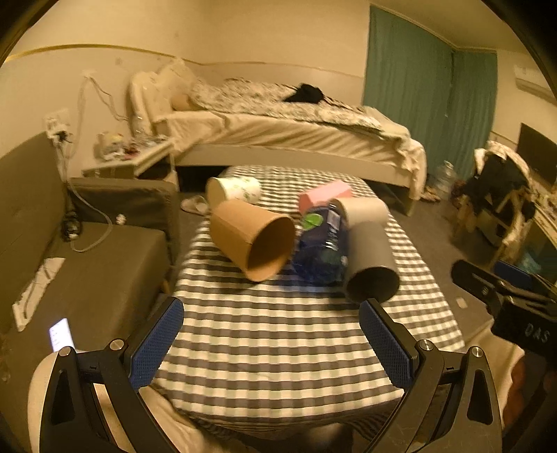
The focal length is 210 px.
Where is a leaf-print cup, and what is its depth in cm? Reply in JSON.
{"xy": [244, 187], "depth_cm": 36.0}
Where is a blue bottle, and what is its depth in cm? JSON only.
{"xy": [320, 260], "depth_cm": 24.1}
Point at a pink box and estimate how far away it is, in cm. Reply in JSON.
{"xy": [320, 195], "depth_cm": 35.9}
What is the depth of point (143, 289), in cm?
53.4
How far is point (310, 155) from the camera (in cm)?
125.1
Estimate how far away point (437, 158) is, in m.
2.504
